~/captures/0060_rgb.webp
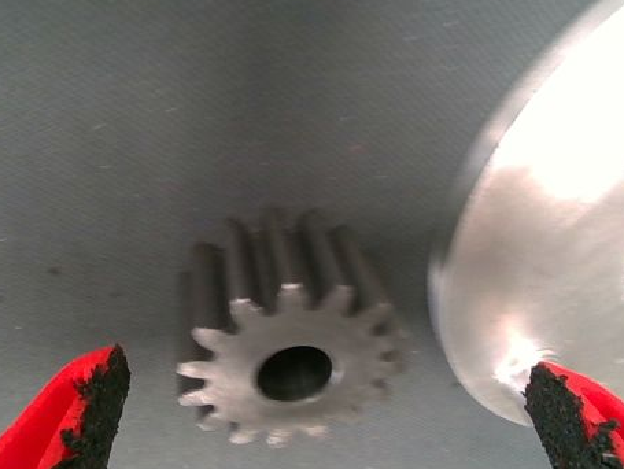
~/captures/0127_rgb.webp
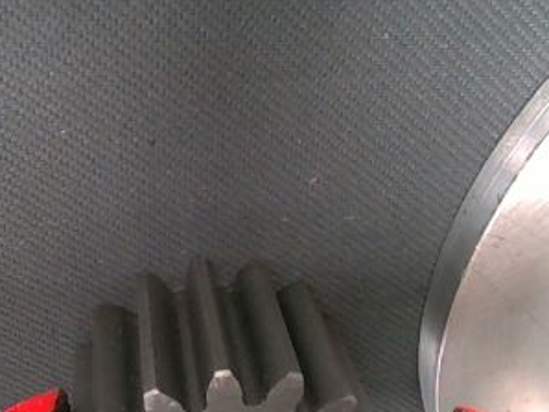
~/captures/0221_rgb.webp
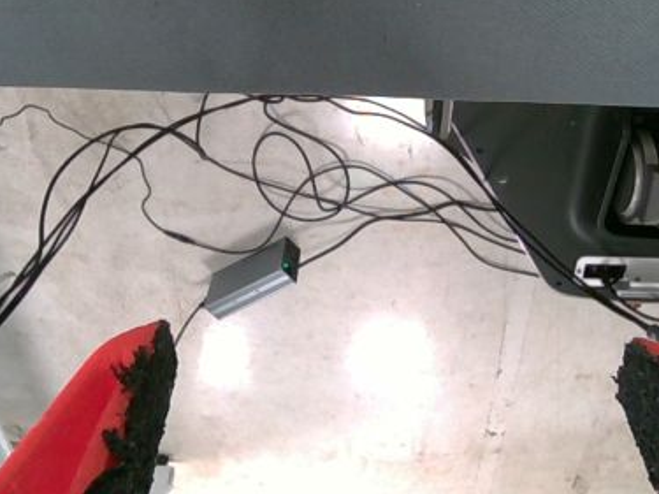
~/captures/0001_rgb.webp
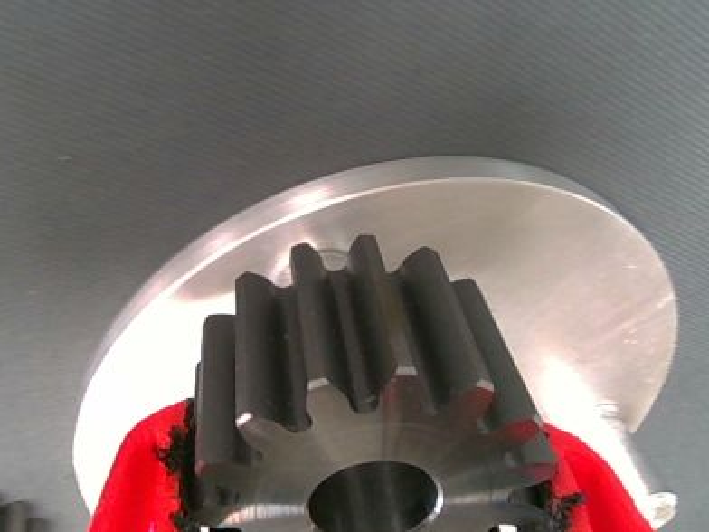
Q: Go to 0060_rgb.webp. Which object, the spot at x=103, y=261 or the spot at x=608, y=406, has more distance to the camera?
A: spot at x=103, y=261
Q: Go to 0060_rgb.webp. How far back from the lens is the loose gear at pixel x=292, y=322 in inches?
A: 3.5
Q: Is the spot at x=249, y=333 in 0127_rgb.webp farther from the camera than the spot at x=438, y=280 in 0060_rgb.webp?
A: nope
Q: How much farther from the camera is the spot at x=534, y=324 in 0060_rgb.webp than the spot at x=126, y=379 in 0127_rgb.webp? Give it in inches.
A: 1.4
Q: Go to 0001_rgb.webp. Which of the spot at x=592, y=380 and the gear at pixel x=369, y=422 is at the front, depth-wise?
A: gear at pixel x=369, y=422
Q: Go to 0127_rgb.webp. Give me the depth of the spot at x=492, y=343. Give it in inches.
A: 4.4
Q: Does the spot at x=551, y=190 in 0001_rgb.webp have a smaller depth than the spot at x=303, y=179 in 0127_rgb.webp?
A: nope
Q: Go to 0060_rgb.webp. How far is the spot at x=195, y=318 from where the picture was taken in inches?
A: 3.5
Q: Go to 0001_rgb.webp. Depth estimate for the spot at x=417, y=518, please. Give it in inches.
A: 3.4
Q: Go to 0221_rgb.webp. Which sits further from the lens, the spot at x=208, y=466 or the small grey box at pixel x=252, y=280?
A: spot at x=208, y=466
